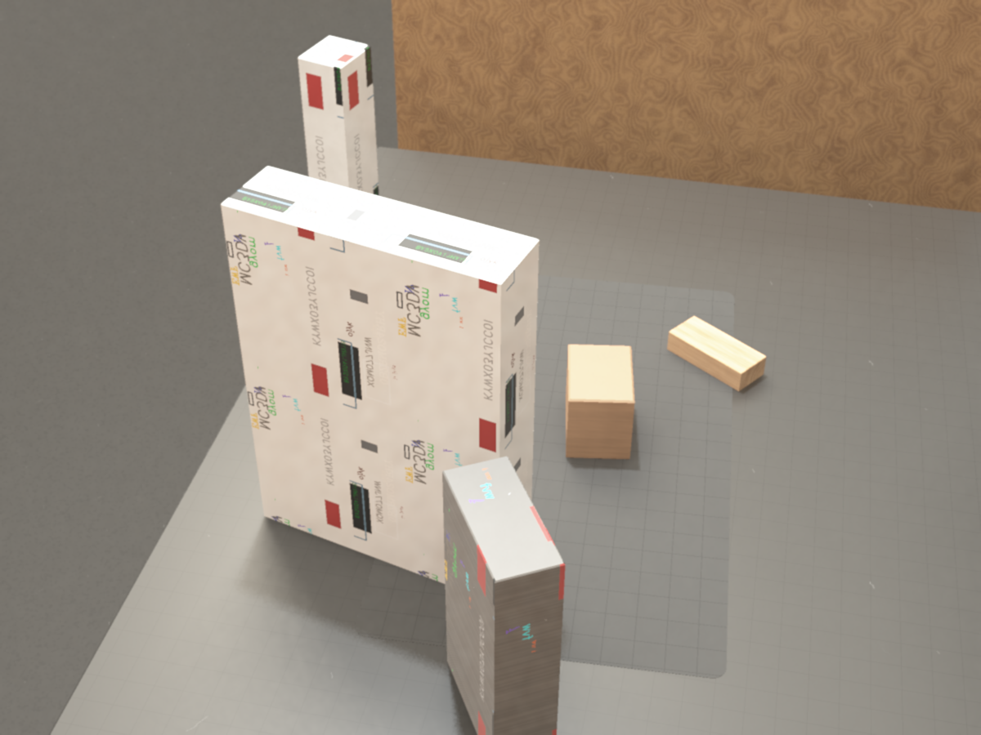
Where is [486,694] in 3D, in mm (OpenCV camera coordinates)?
(-3, 190, 804)

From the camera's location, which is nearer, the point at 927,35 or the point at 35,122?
the point at 927,35

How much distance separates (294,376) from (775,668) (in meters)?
0.364

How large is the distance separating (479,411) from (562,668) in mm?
185

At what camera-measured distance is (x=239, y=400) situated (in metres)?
1.106

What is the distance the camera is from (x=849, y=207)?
133.7 centimetres

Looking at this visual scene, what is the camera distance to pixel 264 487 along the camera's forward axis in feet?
3.221

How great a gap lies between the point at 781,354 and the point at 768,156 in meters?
0.378

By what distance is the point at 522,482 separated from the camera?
2.984 feet

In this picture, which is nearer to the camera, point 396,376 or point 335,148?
point 396,376

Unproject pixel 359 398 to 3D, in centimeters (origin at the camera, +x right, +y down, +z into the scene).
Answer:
(-8.4, 2.0, 88.2)

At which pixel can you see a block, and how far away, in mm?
[599, 402], 1016 mm

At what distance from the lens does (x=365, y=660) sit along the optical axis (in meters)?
0.899

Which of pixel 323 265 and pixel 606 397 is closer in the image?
pixel 323 265

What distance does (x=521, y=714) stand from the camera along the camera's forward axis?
0.804m

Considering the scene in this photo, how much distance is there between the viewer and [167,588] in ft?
3.110

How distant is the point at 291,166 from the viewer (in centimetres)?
259.4

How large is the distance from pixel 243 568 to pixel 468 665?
208 mm
